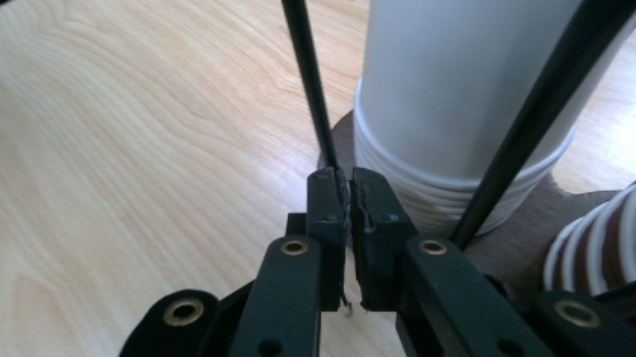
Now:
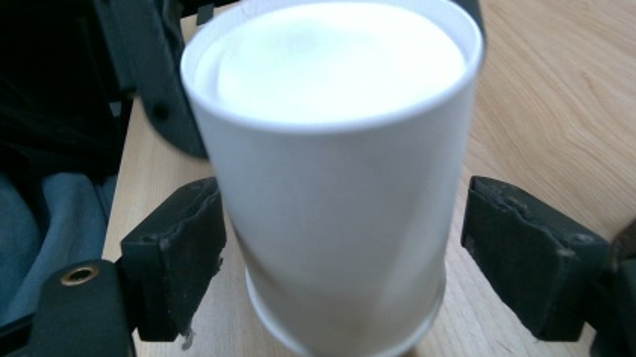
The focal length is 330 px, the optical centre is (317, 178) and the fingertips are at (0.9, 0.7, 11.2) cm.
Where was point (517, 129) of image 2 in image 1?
[237, 93]
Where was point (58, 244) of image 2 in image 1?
out of view
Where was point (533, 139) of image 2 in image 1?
[252, 98]
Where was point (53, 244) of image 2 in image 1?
out of view
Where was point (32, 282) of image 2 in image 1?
out of view
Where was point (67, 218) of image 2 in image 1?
out of view
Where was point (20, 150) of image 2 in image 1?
out of view
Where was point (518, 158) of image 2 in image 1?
[243, 121]
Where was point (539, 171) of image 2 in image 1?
[262, 125]
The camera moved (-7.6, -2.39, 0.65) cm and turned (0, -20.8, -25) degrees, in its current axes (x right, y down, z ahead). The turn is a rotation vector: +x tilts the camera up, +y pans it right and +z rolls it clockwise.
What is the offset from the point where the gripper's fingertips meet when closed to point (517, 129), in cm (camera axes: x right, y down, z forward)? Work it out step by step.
Same point in image 1: (237, 93)
Lens distortion: small
Corrected for the turn = (237, 93) rotated by (0, 20.8, 25) degrees = (398, 93)
Disparity in x = 398 - 517 = -119 px
Pixels from centre = 398 - 317 = 81 px
Depth = (focal length × move right - pixels from centre × move ahead) / disparity = (330 × (-7.6) - 81 × 0.65) / (-119) = (-2508 - 52.65) / (-119) = -2560.65 / (-119) = 21.5 cm
Right of the camera = (x - centre x) × depth / focal length = (517 - 317) × 21.5 / 330 = 13.0 cm
Down from the camera = (y - centre y) × depth / focal length = (129 - 178) × 21.5 / 330 = -3.2 cm
Offset = (right, down, depth) - fingertips = (13.0, -3.2, 21.5) - (0.9, 0.7, 11.2) = (12.1, -3.9, 10.3) cm
If I closed now, would that point be between the fingertips? no
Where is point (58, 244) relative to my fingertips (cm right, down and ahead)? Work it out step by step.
Same point in image 1: out of view, so can't triangulate
Depth by eye ≈ 20.5 cm
Right of the camera ≈ -16.3 cm
Down from the camera ≈ 4.2 cm
Offset = (right, down, depth) - fingertips = (-16.3, 4.2, 20.5) - (0.9, 0.7, 11.2) = (-17.2, 3.5, 9.3) cm
If I closed now, would that point be between the fingertips? no
